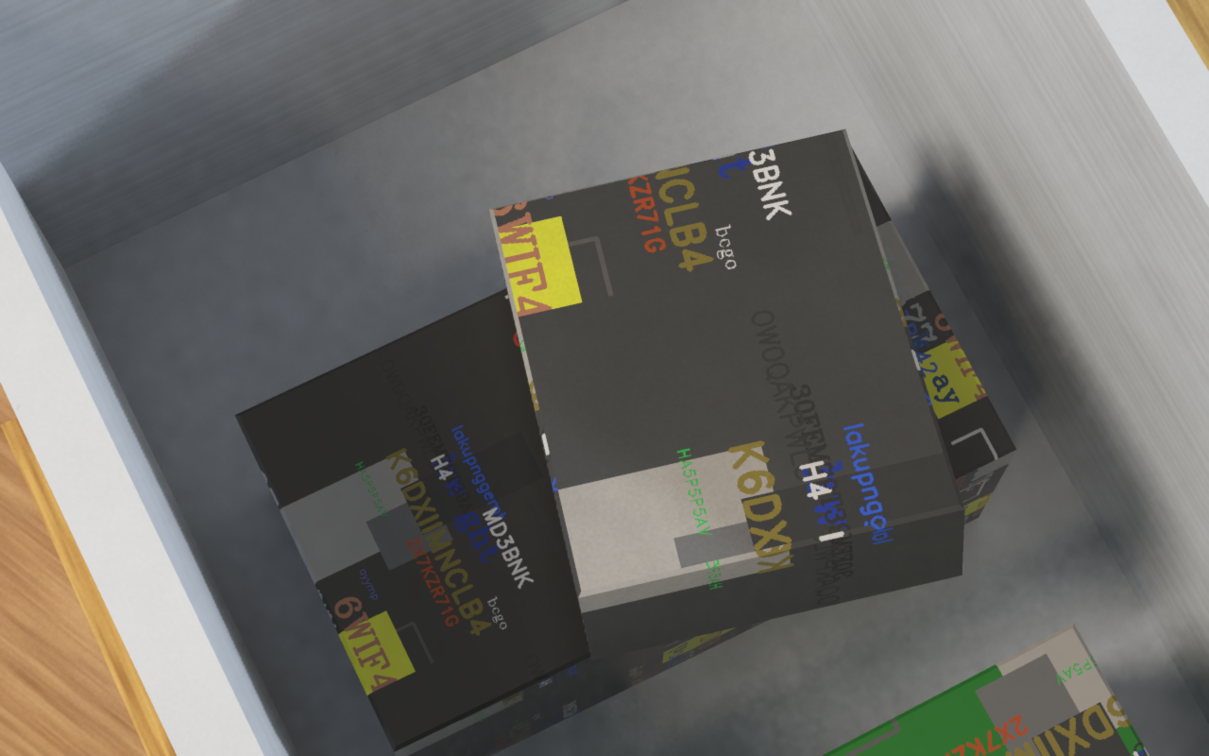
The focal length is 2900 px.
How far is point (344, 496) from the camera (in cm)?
56.9
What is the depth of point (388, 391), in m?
0.574
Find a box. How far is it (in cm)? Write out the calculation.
Position in the image: (727, 395)
Edge pixels: (682, 165), (785, 615)
Apparent size = sqrt((785 - 682)^2 + (615 - 165)^2) = 462 px
Actual size ≈ 8.9 cm
Depth = focal length * actual size / apparent size = 2900 * 8.9 / 462 = 55.9 cm
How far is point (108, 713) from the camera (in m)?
0.623
